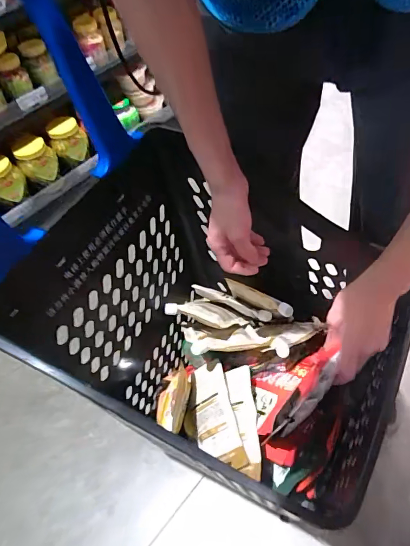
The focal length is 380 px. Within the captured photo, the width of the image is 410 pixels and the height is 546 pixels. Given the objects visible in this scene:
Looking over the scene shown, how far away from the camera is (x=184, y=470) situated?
84.9cm

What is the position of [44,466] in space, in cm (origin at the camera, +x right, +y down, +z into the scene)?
(-37.3, 46.1, 90.1)

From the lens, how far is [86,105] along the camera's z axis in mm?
504

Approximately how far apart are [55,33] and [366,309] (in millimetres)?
469

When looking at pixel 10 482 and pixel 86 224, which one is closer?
pixel 86 224

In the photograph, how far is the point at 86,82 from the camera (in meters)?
0.503

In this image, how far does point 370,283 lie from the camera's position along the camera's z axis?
42.0cm

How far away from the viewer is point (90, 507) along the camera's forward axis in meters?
0.841

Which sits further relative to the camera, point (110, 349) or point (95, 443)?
point (95, 443)

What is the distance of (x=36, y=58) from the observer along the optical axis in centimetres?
125.9

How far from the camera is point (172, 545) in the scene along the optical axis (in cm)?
76.7

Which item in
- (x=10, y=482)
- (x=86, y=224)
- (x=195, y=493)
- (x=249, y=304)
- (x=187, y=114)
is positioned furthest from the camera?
(x=10, y=482)

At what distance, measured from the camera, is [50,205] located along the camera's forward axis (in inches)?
52.09

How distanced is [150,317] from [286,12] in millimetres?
484

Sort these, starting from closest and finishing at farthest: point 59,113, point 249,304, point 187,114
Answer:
point 187,114 < point 249,304 < point 59,113

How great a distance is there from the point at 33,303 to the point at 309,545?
2.384 feet

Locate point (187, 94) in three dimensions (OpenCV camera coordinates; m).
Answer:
(-0.015, -0.181, 0.412)

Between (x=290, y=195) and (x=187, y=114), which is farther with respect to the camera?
(x=290, y=195)

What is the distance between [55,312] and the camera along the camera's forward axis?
504 mm

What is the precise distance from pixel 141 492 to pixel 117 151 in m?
0.723

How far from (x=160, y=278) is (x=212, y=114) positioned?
12.80 inches

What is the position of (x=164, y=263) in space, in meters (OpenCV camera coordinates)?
(-0.068, -0.013, 0.687)

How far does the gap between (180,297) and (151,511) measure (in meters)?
0.487
